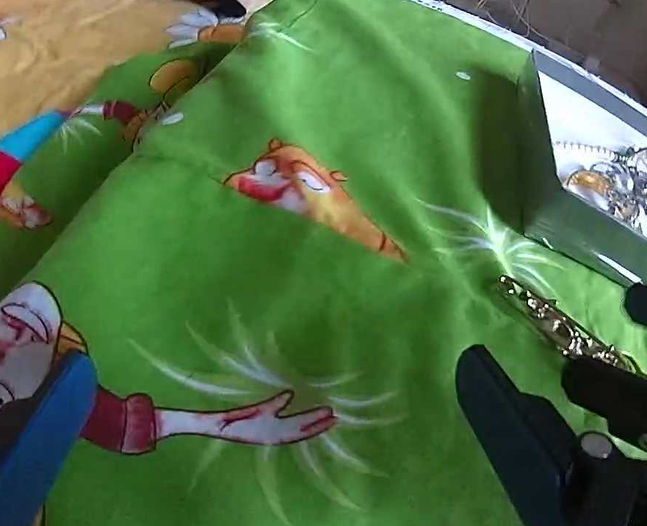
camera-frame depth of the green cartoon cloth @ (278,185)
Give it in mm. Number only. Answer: 172
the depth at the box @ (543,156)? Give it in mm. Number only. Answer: 198
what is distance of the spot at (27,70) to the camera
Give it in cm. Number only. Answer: 42.6
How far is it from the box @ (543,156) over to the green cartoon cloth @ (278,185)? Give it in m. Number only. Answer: 0.129
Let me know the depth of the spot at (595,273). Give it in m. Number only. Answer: 0.195
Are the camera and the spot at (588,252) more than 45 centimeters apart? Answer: nope
